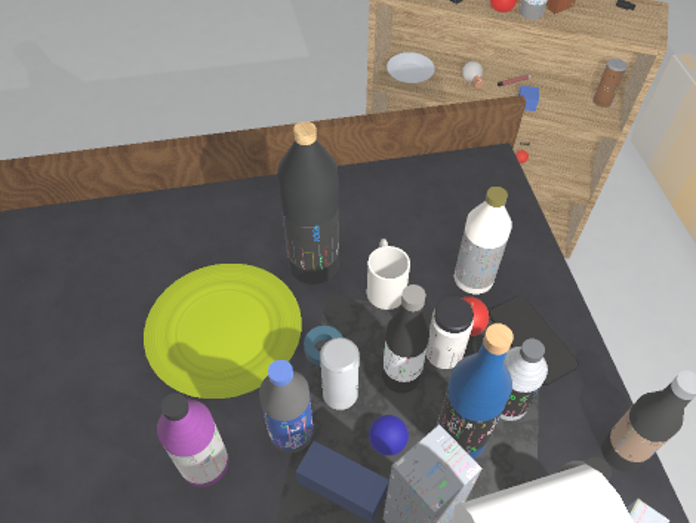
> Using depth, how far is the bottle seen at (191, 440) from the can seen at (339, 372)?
20.8 cm
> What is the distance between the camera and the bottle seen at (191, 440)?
79.8 cm
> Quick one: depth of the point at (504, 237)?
99.1 cm
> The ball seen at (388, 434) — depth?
90.2 cm
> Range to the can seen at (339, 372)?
87.7 cm
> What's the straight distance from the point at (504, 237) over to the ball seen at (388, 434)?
34.2 cm
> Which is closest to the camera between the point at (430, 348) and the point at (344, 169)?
the point at (430, 348)
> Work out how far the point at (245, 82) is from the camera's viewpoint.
279.2 cm
